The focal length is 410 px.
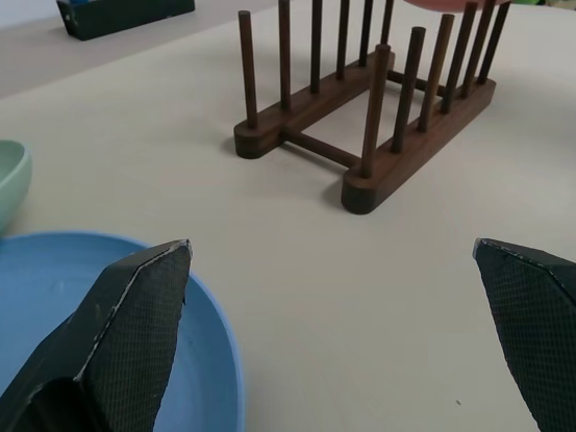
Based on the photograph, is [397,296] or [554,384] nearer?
[554,384]

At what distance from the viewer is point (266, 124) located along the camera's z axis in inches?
12.11

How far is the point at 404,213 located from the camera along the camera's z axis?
24.9 centimetres

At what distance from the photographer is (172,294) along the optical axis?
3.52 inches

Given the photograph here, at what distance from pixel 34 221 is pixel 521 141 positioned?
0.34 m

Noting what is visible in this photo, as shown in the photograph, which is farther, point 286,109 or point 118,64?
point 118,64

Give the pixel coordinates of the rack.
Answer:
(368,101)

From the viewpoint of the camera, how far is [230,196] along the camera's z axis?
0.27 metres

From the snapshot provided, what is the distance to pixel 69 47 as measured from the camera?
0.50 m

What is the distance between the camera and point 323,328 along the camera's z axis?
18.7 cm

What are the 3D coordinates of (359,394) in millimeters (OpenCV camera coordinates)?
(28, 71, 163)

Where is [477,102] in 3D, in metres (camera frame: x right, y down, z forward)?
(0.155, -0.093, 0.335)

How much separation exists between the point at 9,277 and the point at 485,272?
0.21 m

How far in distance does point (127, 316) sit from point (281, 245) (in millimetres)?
164

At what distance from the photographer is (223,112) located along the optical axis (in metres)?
0.35

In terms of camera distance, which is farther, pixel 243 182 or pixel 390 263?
pixel 243 182

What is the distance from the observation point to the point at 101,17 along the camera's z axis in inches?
20.30

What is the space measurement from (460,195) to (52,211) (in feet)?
0.84
